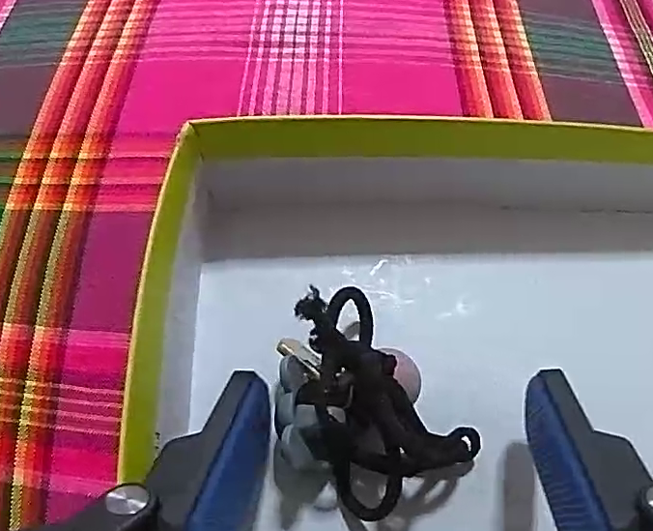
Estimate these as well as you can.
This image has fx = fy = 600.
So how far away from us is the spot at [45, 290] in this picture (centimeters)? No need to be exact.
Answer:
15 cm
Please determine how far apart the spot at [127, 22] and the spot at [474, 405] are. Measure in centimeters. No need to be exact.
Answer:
18 cm
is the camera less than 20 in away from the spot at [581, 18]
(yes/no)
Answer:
yes
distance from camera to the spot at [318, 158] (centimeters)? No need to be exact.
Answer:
14 cm
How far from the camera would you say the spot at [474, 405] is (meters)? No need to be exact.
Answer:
0.13 m
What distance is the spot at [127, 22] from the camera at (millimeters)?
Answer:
201 mm
